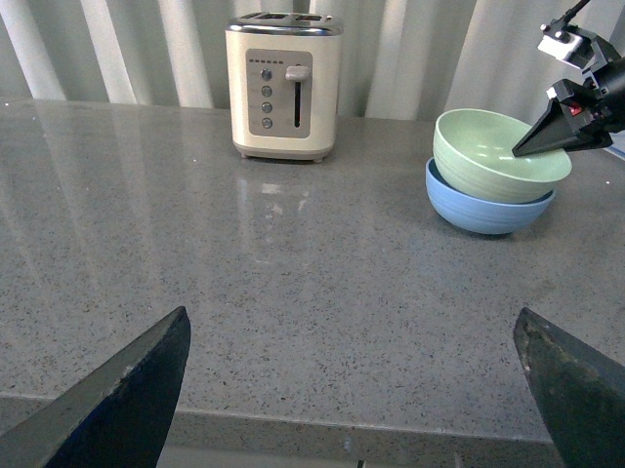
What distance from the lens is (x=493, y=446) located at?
9.01 inches

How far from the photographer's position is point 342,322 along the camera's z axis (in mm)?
302

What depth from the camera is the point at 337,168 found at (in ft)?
1.852

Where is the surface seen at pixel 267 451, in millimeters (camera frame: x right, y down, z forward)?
(-29, 134, 244)

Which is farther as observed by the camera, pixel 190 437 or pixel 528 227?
pixel 528 227

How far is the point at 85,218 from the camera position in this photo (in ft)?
1.375

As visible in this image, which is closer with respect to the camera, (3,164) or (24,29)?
(3,164)

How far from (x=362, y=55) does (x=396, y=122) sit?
0.145m

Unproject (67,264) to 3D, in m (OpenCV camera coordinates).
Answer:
(-0.221, 0.023, 0.350)

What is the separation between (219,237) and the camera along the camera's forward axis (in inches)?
15.70

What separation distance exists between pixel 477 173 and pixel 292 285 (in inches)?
7.77

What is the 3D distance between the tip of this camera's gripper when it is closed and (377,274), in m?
0.259

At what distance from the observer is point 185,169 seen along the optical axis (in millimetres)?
543

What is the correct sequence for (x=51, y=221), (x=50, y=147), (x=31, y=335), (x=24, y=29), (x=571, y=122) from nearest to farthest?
(x=31, y=335) → (x=571, y=122) → (x=51, y=221) → (x=50, y=147) → (x=24, y=29)

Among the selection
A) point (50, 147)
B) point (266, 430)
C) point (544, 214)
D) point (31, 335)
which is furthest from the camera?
point (50, 147)

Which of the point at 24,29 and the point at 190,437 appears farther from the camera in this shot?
the point at 24,29

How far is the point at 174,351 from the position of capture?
0.291ft

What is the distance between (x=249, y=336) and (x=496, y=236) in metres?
0.286

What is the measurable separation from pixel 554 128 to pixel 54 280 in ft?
1.630

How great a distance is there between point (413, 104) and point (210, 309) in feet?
2.090

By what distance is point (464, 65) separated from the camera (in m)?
0.725

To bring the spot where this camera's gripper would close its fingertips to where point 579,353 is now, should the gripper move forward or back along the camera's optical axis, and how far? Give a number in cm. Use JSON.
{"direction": "back", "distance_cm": 2.1}

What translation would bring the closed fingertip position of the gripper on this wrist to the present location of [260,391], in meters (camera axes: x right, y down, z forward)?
(-0.042, 0.076, 0.146)

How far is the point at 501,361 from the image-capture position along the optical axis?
276mm

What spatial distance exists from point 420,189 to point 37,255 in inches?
17.08

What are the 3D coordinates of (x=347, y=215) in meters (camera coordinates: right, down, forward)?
(0.040, -0.027, 0.446)

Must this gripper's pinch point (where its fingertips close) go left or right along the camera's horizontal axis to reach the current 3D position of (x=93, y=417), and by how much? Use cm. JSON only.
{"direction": "left", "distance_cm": 4.5}
